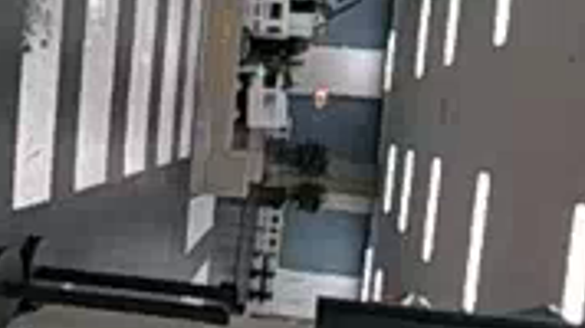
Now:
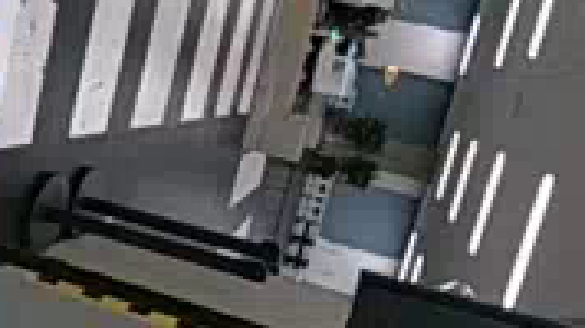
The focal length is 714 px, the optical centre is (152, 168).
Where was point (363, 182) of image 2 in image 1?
[313, 206]
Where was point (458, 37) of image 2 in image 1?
[378, 55]
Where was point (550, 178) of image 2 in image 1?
[485, 176]
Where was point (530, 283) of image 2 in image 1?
[486, 281]
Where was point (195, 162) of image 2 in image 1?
[145, 214]
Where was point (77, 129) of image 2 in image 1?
[20, 200]
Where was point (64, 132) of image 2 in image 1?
[7, 205]
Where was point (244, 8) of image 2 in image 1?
[169, 56]
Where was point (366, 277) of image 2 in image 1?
[324, 303]
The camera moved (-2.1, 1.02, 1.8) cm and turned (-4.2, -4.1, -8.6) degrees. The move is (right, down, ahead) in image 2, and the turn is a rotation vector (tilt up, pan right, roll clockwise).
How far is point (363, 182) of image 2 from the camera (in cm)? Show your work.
In image 1: (313, 206)
Lens distortion: small
Corrected for the turn = (313, 206) rotated by (4.2, 4.1, 8.6) degrees = (363, 182)
Shift in x = 363 - 363 = 0 px, too small to triangulate
Depth by eye ≈ 1405.0 cm
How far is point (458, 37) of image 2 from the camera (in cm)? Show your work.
In image 1: (378, 55)
Lens distortion: small
Corrected for the turn = (378, 55) rotated by (4.2, 4.1, 8.6) degrees = (458, 38)
Shift in y = 38 - 37 = 1 px, too small to triangulate
Depth by eye ≈ 1303.2 cm
